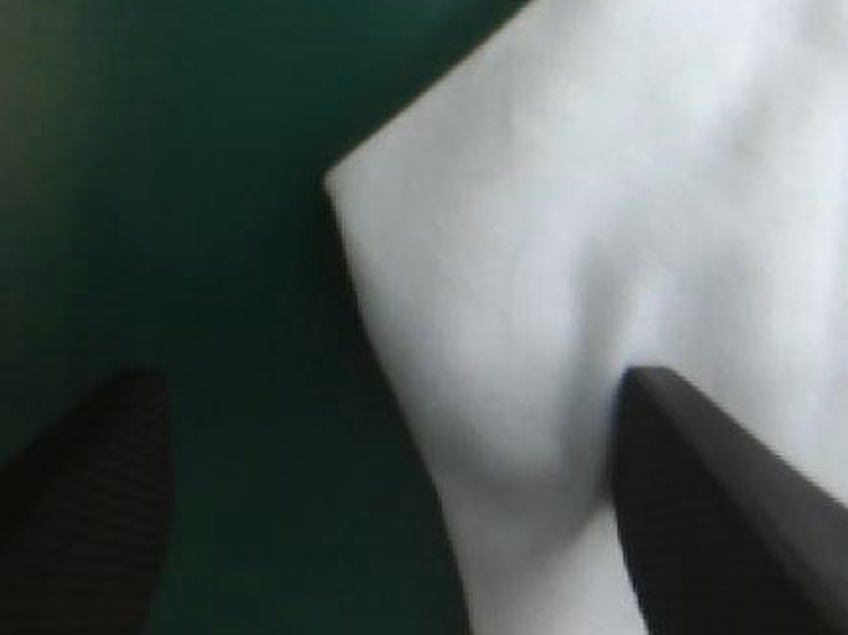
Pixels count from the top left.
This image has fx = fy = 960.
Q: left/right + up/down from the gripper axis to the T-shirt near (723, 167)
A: 1.7 in right, 1.1 in up.
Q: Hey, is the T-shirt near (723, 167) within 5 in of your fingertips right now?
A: Yes.
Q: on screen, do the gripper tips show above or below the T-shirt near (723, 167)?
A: Below.
